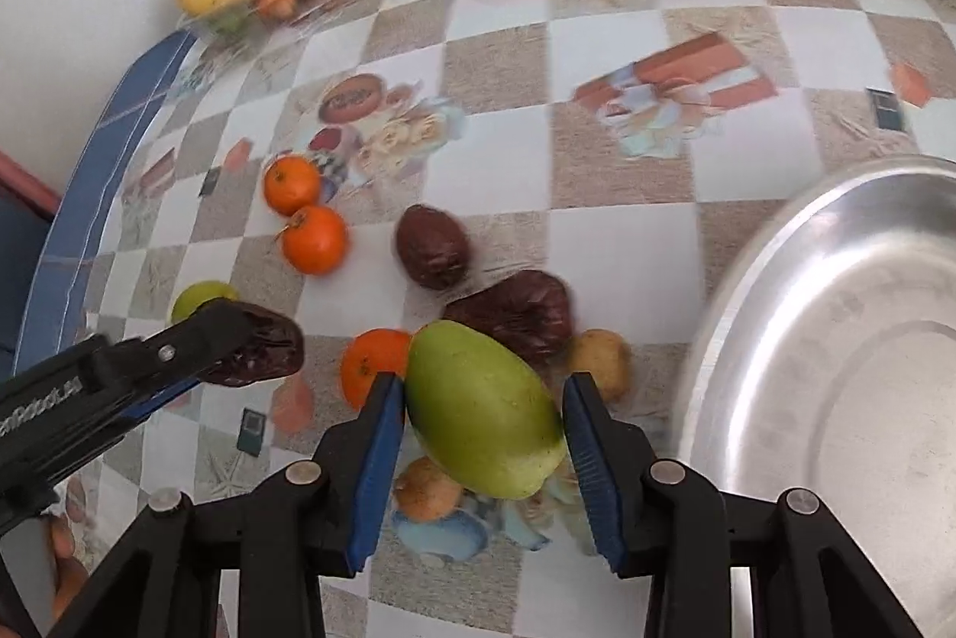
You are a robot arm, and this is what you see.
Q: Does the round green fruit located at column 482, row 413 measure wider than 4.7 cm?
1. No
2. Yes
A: 1. No
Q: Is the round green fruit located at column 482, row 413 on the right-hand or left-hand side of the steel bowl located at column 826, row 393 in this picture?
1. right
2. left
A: 2. left
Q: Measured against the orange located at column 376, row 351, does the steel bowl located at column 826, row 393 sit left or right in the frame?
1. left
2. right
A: 2. right
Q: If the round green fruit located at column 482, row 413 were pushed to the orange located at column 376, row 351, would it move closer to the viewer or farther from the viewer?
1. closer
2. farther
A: 2. farther
